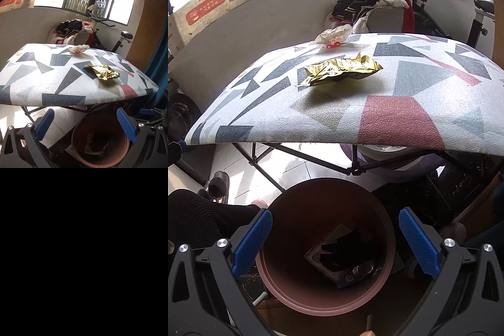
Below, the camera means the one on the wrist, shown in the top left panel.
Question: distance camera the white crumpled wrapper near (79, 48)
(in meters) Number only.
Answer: 0.421

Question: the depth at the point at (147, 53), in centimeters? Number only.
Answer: 61.3

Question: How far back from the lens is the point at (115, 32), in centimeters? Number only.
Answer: 118.6

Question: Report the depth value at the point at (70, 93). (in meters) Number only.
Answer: 0.211

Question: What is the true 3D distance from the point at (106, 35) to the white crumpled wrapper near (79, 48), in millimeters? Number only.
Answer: 1271

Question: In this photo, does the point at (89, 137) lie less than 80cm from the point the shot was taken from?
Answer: yes

